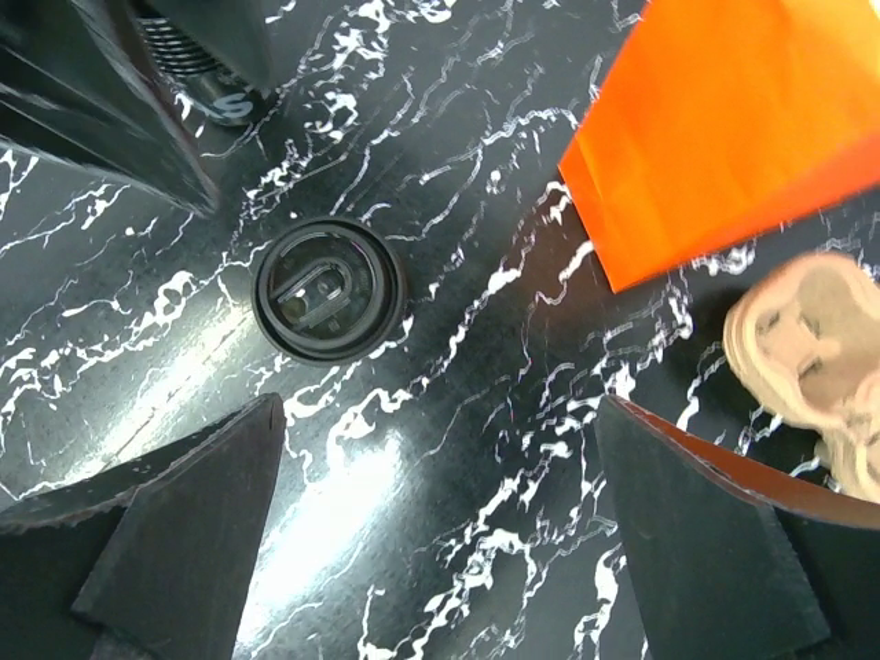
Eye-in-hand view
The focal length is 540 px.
Would the gripper still be short of the bag located at column 732, row 123 after advancing 0.2 m in the direction it points? Return a boolean.
false
How far must I push the gripper forward so the fingertips line up with the lid? Use meters. Digits only.
0.136
Work out how far left or right the lid is from the claw. Use meters.
left by 0.062
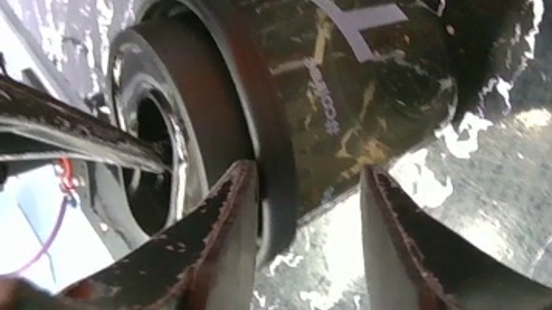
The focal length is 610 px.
Would the gripper still be short of the lidless black cup located at column 338, row 76 after advancing 0.01 m in the direction it points? Return a boolean.
true
Work out how far left or right the lidless black cup located at column 338, row 76 is from the claw. Use meters.
right by 0.008
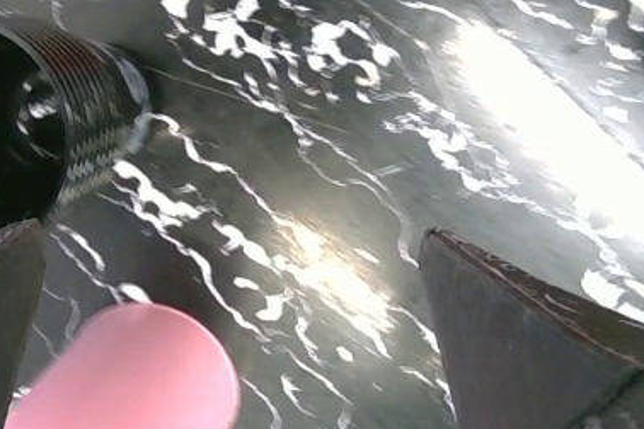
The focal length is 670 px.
Work out how far left or right the pink cup is from the claw. Use meters.
left by 0.047
